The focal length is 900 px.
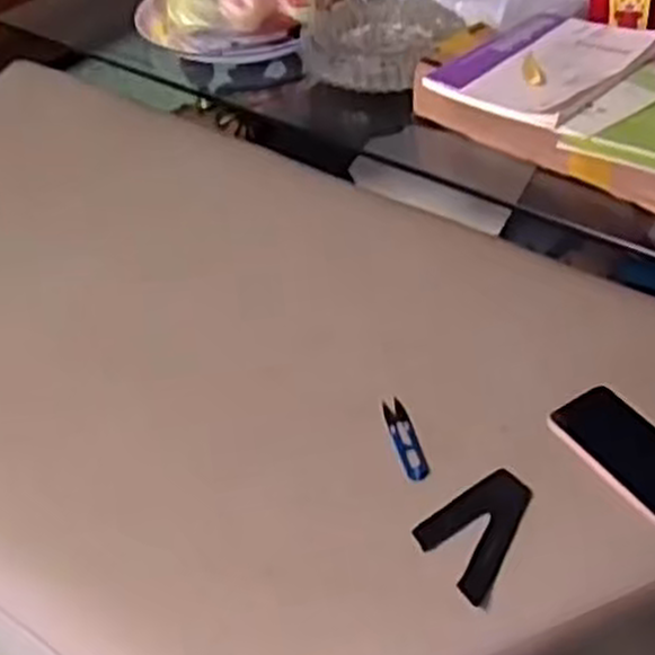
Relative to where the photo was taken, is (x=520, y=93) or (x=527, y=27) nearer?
(x=520, y=93)

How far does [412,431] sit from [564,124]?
0.394 m

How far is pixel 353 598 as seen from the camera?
2.357 feet

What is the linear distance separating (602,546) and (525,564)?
0.072m

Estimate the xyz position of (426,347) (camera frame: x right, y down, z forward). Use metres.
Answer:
(0.102, 0.021, 0.915)

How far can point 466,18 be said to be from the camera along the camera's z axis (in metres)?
1.252

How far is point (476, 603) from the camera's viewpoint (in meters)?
0.688

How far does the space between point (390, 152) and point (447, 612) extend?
78.4 centimetres

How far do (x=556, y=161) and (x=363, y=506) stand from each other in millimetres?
528

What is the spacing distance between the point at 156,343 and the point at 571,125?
506mm

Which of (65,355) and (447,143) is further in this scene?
(447,143)

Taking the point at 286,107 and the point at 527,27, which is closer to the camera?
the point at 527,27

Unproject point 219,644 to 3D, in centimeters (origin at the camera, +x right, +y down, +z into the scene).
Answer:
(-8.7, 25.6, 71.5)

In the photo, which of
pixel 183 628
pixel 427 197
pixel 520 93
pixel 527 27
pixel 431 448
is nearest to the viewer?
pixel 183 628

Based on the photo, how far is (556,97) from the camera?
40.18 inches

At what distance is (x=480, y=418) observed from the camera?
84.0 centimetres

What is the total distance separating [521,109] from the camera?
39.91 inches

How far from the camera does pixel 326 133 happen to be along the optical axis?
133.9 cm

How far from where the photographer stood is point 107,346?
949mm

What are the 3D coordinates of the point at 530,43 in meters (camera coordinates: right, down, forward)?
(0.257, -0.357, 1.144)

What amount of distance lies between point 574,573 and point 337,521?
0.677 ft

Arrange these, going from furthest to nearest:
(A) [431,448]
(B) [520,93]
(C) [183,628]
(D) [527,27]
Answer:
(D) [527,27] > (B) [520,93] > (A) [431,448] > (C) [183,628]

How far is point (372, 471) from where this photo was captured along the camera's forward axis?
806 millimetres
